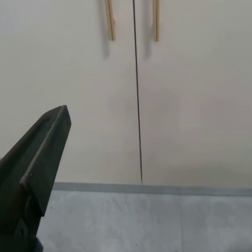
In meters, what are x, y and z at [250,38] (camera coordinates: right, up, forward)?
(0.234, 0.166, 0.465)

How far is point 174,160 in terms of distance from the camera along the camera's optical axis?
2.279 feet

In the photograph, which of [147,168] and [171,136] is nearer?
[171,136]

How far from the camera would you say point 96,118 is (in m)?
0.63

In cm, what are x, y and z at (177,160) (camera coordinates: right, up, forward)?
(14.1, -9.4, 69.3)

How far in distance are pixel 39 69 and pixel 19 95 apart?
0.09m

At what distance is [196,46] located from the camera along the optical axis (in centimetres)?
48.8

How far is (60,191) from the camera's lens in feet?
2.96

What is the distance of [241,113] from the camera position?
22.56 inches

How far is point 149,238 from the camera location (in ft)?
2.48

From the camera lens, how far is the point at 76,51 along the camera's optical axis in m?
0.53

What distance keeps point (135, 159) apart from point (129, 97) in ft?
0.65

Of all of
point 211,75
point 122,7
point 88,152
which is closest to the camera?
point 122,7

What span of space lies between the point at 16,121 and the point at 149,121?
13.03 inches

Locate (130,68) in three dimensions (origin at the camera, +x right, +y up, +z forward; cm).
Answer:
(1.1, 11.8, 53.7)

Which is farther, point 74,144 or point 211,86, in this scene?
point 74,144

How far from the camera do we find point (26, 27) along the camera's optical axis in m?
0.51

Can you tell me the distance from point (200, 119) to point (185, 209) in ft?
1.17

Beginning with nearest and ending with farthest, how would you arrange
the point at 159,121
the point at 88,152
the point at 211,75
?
the point at 211,75 → the point at 159,121 → the point at 88,152

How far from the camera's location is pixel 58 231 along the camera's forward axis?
2.616 feet

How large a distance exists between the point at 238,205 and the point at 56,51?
27.79 inches

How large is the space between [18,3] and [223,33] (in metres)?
0.38

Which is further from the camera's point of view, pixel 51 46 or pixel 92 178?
pixel 92 178
